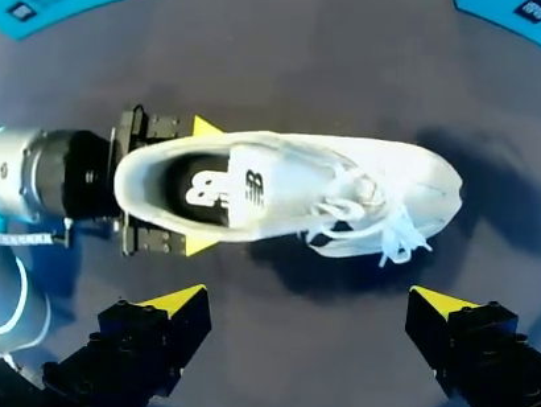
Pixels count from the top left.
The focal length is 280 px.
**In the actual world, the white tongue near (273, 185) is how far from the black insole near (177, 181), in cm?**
10.6cm

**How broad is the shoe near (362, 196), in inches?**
2.6in

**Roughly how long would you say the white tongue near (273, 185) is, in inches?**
2.5in

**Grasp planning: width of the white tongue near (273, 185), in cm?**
4.2cm

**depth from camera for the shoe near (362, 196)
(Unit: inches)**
7.7in

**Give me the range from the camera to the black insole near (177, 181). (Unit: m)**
0.223m

